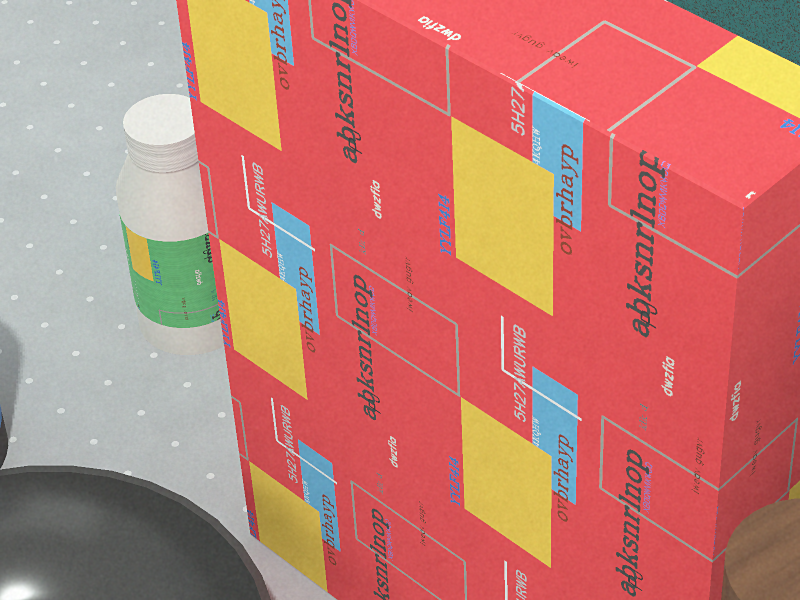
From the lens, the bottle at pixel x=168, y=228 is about 0.807 m away.
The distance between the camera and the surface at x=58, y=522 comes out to 0.757 m.
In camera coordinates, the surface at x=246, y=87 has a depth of 0.619 m.
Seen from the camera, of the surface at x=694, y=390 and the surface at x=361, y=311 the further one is the surface at x=361, y=311.
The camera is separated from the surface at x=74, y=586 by 0.755 m.
